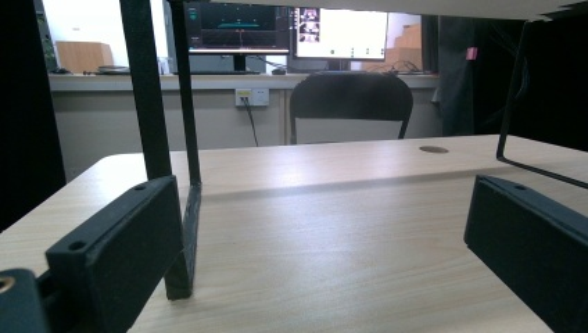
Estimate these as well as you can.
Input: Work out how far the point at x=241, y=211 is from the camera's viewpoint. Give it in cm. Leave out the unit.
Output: 32.2
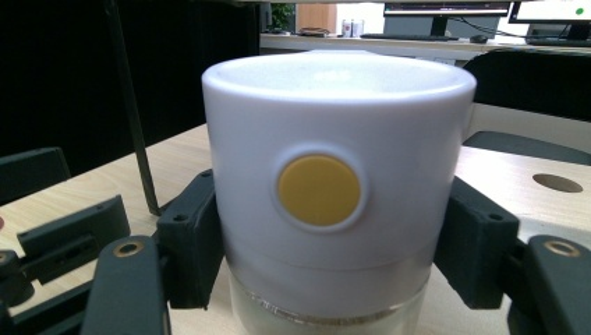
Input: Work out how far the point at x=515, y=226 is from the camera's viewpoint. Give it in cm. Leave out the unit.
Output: 7.1
